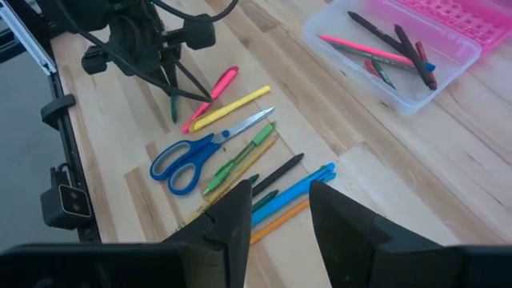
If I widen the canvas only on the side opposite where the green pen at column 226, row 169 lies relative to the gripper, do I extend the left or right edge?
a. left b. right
b
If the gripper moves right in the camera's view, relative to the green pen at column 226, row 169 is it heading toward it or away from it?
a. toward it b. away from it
b
